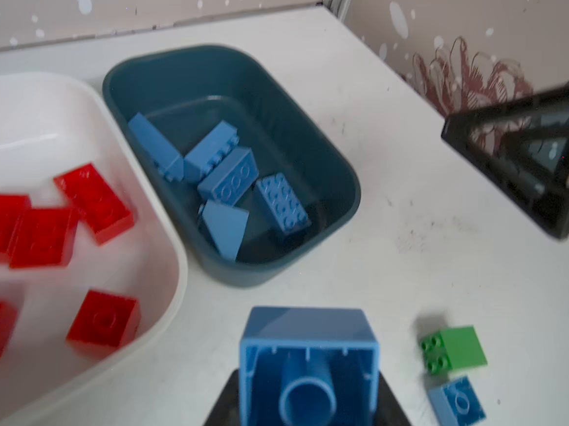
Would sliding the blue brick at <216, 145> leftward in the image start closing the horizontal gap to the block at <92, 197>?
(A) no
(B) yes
B
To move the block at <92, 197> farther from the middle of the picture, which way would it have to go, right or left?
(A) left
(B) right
A
